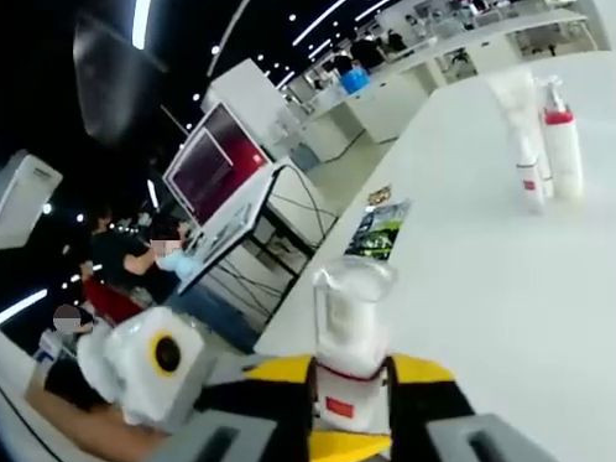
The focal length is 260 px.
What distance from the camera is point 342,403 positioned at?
0.10 m

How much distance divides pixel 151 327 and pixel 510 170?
50.6 cm

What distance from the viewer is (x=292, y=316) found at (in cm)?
48.9

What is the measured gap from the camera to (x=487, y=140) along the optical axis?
43.0 centimetres

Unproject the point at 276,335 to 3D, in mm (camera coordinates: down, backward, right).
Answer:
(204, -483, -67)

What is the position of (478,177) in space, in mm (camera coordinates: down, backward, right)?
(-99, -381, 297)

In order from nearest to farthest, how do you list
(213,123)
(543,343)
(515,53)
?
(543,343), (213,123), (515,53)

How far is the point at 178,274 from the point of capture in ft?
2.00

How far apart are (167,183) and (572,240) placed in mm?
986

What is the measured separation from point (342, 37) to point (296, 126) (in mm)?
2619

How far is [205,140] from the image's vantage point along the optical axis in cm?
66.2

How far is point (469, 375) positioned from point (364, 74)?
129.93 inches

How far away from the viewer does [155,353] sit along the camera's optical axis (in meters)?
0.12

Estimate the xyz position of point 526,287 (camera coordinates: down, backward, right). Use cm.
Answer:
(6.2, -20.4, 23.6)

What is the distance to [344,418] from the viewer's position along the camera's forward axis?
10.8 centimetres

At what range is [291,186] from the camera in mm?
2124

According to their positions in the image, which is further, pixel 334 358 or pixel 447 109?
pixel 447 109

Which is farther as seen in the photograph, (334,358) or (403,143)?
(403,143)

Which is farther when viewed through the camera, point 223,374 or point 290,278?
point 290,278

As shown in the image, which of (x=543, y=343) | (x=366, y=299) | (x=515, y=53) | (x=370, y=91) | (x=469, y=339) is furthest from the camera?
(x=370, y=91)

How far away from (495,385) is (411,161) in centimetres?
54.6

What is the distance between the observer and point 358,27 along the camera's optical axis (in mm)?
4133

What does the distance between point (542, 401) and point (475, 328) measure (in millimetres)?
118
